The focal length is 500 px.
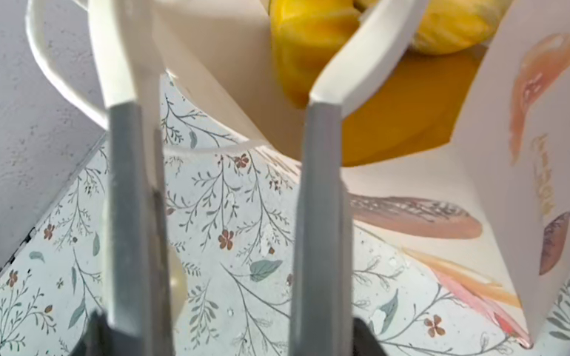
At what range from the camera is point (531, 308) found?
0.345m

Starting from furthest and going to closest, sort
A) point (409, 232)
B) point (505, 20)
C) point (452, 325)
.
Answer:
point (452, 325), point (409, 232), point (505, 20)

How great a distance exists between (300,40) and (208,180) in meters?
0.262

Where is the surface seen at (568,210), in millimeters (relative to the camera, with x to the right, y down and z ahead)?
(171, 14, 337)

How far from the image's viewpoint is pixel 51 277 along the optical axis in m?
0.575

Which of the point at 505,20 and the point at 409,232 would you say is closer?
the point at 505,20

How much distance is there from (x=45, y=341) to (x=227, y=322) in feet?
0.717

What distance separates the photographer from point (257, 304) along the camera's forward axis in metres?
0.467

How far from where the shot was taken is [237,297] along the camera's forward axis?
47.7 cm

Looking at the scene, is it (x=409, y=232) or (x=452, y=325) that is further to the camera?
(x=452, y=325)

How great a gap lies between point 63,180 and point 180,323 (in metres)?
0.319

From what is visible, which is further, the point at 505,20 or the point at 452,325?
the point at 452,325

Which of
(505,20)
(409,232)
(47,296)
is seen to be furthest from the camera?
(47,296)

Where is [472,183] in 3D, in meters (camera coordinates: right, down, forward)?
(0.063, 0.000, 0.183)

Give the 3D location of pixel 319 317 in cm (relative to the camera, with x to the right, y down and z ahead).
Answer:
(0.5, 2.0, 8.9)

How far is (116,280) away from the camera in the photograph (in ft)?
0.272

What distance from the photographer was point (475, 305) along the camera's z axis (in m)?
0.397

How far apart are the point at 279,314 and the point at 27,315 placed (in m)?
0.304

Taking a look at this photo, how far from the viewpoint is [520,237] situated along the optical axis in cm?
27.0

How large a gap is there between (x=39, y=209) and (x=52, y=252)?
0.125m

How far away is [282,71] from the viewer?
0.320 m

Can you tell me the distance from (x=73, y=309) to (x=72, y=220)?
99 mm

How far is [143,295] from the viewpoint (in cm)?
8.2
